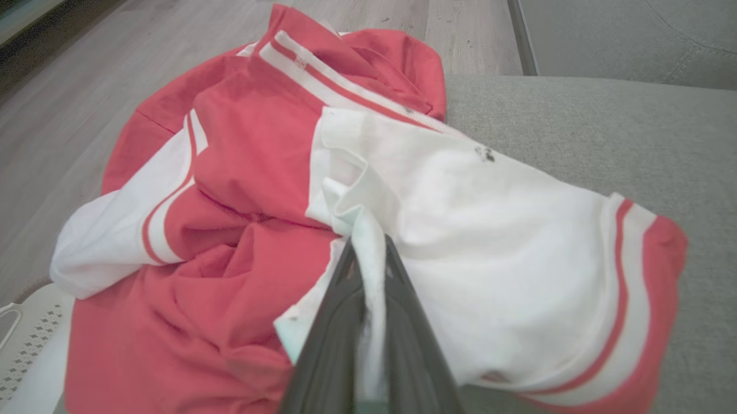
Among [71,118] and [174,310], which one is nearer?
[174,310]

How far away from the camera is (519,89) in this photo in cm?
21.6

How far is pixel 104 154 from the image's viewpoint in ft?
2.52

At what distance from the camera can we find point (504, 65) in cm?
82.7

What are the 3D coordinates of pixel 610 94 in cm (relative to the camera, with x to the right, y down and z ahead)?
(18.2, -9.5, 20.5)

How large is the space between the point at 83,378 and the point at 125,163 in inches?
6.00

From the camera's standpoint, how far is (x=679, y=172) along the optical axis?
15.3cm

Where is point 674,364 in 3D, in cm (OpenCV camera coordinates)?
(12.3, 5.8, 10.5)

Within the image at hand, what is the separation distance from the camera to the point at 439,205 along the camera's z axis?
0.10 m

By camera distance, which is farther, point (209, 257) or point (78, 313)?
point (78, 313)

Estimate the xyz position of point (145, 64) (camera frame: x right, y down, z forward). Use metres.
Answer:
(-0.828, -0.579, 1.002)

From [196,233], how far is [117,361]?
2.71 inches

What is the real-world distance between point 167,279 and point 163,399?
0.05m

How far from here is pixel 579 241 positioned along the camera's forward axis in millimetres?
91

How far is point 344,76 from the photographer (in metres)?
0.14

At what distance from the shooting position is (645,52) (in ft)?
1.09

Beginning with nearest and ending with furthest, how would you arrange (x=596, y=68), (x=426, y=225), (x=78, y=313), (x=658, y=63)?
(x=426, y=225)
(x=78, y=313)
(x=658, y=63)
(x=596, y=68)

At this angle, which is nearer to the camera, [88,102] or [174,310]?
[174,310]

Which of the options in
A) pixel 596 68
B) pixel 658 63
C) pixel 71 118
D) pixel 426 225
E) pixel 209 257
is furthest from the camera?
pixel 71 118

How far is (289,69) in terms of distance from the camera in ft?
0.43

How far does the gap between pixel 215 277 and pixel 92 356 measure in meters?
0.08

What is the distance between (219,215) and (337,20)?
1.18 metres

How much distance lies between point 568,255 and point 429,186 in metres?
0.05
